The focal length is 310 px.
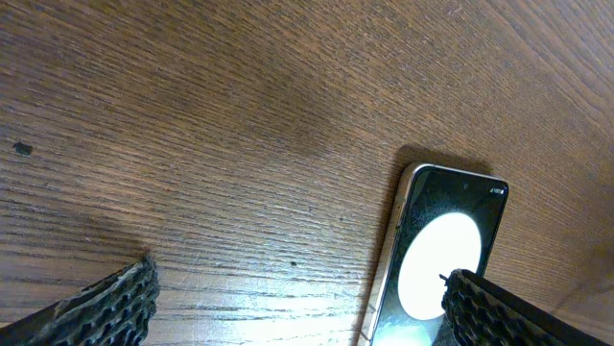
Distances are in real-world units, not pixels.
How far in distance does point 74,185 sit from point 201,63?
0.051 meters

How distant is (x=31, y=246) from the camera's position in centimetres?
8.6

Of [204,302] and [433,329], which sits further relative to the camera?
[433,329]

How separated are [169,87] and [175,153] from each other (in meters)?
0.020

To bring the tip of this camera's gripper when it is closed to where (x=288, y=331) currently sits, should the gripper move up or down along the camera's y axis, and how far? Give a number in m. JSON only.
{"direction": "down", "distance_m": 0.032}

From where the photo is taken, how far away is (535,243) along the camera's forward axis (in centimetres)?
21.0

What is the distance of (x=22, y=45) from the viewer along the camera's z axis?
0.078m

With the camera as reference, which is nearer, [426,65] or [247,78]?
[247,78]

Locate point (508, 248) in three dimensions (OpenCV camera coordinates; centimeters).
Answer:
(12.8, 4.7, 19.6)

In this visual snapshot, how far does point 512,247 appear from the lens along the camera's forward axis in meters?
0.198

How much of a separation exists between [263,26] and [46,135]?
7.1 cm

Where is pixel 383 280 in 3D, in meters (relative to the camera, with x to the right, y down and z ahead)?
(0.034, 0.049, 0.142)

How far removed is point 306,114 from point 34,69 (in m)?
0.079

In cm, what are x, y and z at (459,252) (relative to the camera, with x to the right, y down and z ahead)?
(7.7, 4.0, 15.8)

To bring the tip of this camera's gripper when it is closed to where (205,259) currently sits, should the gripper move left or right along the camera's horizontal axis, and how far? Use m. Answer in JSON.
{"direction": "left", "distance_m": 0.035}

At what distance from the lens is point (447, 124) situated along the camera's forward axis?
150mm

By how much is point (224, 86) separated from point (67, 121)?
0.146 ft

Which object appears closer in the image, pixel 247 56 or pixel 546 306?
pixel 247 56

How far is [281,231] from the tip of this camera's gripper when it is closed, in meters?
0.029

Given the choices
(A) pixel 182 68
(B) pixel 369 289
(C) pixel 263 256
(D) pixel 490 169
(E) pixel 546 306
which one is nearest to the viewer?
(A) pixel 182 68

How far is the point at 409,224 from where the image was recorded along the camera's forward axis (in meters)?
0.139

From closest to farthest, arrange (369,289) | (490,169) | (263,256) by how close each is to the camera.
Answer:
(263,256), (369,289), (490,169)

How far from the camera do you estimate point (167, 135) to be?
9.6 centimetres

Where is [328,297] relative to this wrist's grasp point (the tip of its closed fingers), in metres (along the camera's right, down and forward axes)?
(0.010, 0.021, 0.041)

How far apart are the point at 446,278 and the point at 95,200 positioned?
0.509 ft

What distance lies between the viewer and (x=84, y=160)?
3.46 inches

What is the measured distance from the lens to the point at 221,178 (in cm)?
10.6
